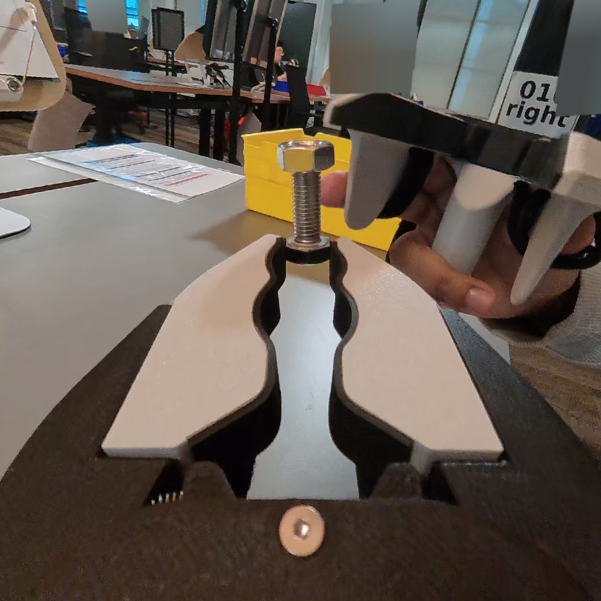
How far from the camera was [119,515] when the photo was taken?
58 millimetres

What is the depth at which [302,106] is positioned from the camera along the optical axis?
3369mm

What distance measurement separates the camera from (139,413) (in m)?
0.072

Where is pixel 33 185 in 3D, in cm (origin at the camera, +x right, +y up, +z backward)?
(-35.7, 15.6, -50.7)

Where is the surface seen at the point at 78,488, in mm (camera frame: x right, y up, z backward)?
(-34, -28, -62)

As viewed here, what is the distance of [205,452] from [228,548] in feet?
0.062

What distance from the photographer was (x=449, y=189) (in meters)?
0.197

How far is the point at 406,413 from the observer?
0.233ft

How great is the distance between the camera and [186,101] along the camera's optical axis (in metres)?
2.435

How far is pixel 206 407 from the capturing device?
73 mm

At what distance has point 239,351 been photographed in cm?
8.4

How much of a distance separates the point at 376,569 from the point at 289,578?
11 mm

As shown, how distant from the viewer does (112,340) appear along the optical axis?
27.8cm

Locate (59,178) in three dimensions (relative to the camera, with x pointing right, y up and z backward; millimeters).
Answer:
(-351, 180, -551)

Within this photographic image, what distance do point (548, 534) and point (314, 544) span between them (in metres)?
0.033
